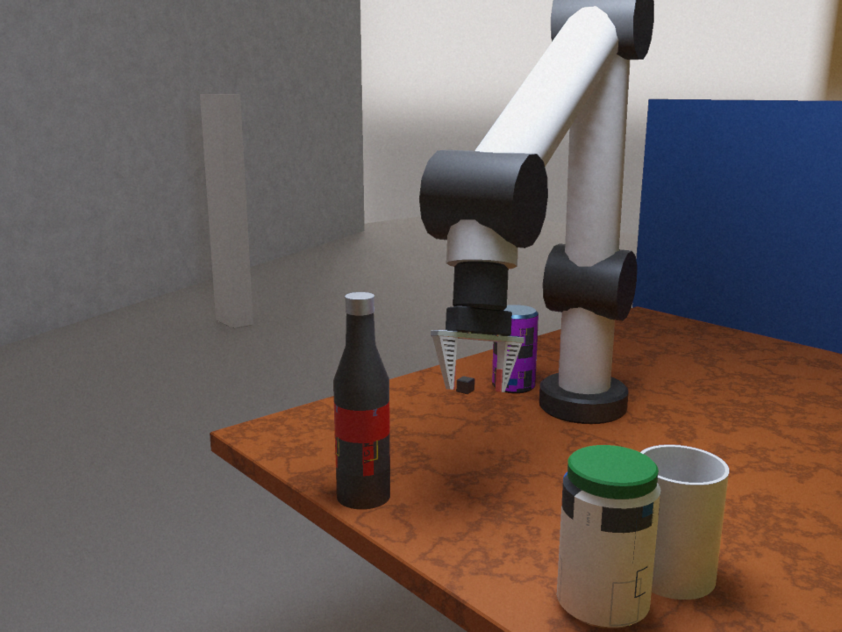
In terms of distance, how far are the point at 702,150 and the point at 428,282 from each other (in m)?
3.031

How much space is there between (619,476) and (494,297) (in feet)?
0.734

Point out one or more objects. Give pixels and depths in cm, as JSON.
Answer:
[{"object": "bottle", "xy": [361, 412], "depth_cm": 82.9}, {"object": "jar", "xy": [608, 535], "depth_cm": 64.1}]

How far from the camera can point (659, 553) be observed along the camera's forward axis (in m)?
0.706

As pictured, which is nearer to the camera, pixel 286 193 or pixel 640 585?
pixel 640 585

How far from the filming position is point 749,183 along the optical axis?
1444 millimetres

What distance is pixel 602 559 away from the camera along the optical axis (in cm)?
64.8

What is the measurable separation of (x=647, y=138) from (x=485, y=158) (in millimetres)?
910

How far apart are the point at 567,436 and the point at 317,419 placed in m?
0.340

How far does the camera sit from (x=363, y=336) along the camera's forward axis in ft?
2.699

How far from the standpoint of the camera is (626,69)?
0.980 meters

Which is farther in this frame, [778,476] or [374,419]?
[778,476]

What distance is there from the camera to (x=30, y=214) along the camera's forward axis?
3.408m

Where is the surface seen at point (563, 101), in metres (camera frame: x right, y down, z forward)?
(0.154, -0.232, 0.861)

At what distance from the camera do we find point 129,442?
7.999 ft

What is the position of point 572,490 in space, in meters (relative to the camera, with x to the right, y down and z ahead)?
(0.125, 0.144, 0.658)

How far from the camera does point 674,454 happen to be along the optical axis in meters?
0.753

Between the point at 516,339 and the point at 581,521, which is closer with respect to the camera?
the point at 581,521
